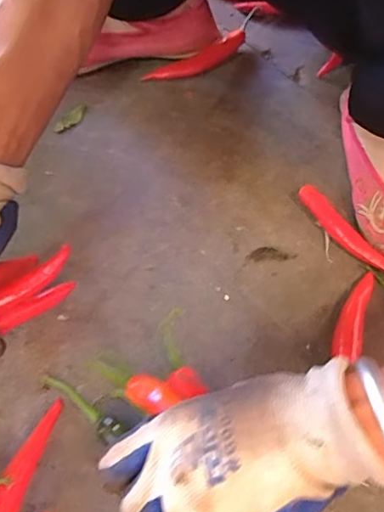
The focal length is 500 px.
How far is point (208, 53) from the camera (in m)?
0.546
